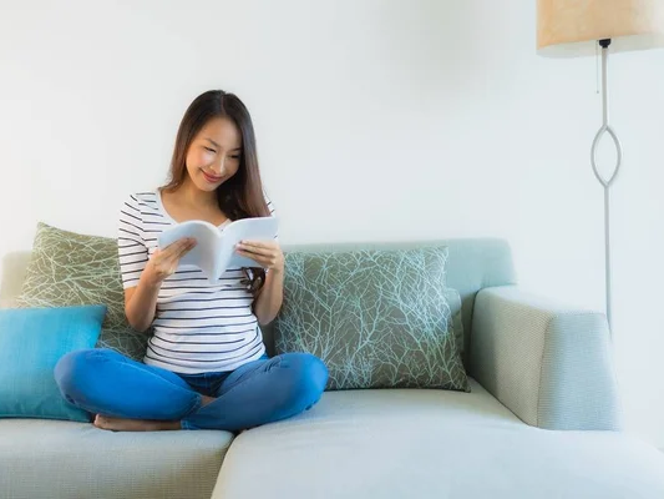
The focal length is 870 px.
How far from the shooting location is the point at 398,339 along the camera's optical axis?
2.30m

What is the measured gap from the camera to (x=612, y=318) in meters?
2.77

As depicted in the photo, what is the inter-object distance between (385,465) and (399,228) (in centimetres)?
130

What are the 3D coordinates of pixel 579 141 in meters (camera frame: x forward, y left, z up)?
(2.87, -0.82, 0.36)

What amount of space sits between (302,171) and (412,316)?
27.6 inches

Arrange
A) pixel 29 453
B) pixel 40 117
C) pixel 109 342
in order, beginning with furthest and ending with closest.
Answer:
pixel 40 117 → pixel 109 342 → pixel 29 453

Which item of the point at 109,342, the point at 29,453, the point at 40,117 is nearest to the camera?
the point at 29,453

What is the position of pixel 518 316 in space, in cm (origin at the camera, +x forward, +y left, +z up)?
(212, -46, -16)

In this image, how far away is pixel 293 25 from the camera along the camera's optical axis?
9.00 ft

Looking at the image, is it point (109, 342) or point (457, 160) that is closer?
point (109, 342)

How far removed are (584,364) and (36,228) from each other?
1.63m

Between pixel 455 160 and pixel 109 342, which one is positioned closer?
pixel 109 342

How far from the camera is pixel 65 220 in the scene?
272 cm

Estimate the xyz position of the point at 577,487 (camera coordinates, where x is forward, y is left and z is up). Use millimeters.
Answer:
(1487, -422, -409)

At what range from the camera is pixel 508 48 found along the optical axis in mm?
2828

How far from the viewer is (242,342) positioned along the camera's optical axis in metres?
2.22

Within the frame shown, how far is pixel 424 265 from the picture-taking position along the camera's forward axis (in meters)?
2.41

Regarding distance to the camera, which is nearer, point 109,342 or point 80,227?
point 109,342

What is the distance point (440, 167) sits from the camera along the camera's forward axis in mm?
2827

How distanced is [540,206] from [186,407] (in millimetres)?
1429

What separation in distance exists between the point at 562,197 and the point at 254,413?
4.66 ft

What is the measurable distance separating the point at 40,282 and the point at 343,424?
95 centimetres

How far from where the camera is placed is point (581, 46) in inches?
102
